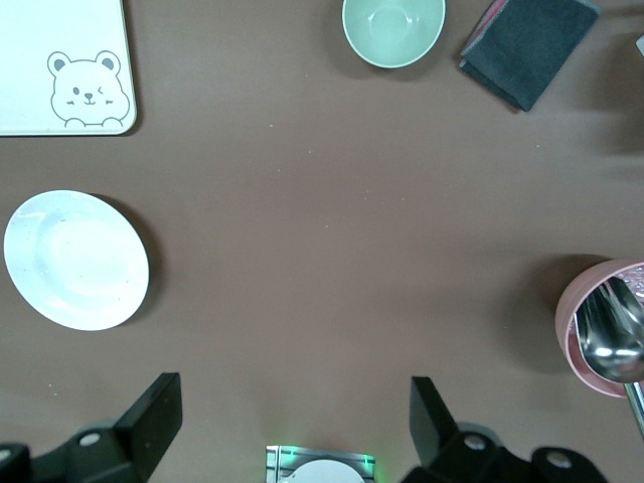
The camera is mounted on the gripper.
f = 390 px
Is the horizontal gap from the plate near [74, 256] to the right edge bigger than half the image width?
yes

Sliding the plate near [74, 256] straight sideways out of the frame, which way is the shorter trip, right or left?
left

